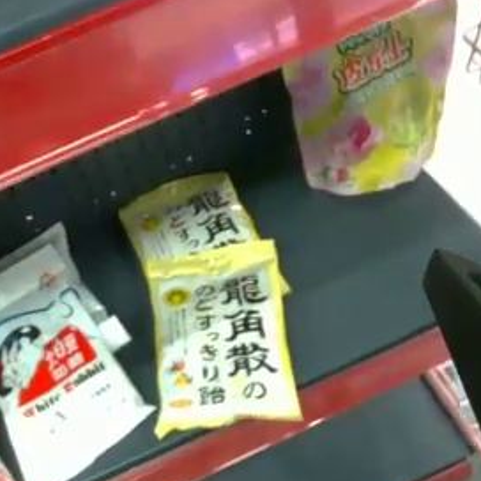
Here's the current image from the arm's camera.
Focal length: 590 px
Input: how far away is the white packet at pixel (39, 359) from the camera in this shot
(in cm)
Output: 56.9 centimetres
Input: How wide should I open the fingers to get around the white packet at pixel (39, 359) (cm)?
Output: 12.1 centimetres
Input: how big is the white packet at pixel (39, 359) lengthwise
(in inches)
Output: 6.9 inches
